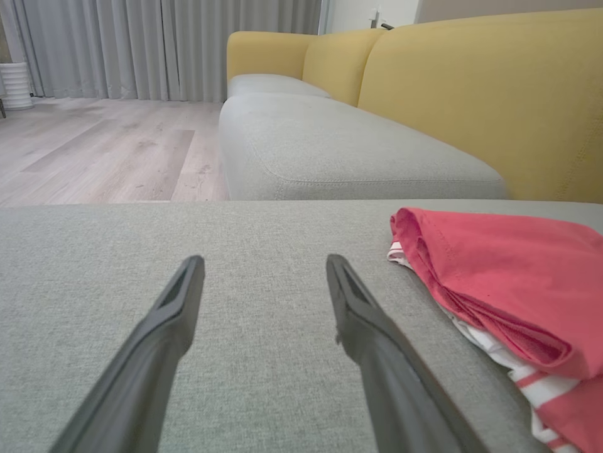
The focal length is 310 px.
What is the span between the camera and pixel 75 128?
6.243ft

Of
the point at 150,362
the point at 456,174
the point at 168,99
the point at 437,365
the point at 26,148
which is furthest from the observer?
the point at 168,99

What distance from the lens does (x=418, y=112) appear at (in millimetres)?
1107

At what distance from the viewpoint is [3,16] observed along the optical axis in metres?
2.345

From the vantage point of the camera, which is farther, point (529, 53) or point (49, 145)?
point (49, 145)

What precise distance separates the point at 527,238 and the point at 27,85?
341.6cm

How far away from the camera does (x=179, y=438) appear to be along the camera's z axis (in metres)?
0.122

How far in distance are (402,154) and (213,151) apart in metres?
1.307

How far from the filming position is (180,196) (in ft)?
3.895

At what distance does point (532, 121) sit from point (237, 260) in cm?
76.4

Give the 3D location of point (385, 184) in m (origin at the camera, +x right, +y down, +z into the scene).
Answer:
(0.154, -0.078, 0.600)

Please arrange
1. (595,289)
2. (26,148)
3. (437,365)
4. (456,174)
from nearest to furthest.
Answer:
(437,365) < (595,289) < (456,174) < (26,148)

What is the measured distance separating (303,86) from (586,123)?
5.252 ft

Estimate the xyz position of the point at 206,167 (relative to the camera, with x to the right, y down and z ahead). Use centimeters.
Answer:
(-47.5, -29.7, 150.0)

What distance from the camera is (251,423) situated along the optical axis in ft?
0.436

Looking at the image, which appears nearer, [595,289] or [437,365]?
[437,365]

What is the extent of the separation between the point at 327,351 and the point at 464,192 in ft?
1.940

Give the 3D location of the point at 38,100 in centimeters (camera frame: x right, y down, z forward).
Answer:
(-251.5, -122.6, 264.2)

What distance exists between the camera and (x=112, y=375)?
6.0 cm

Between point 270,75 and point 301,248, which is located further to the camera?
point 270,75

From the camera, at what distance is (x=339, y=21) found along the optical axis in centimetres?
267.0

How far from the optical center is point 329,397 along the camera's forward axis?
14.9 cm

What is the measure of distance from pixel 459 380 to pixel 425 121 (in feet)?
3.413
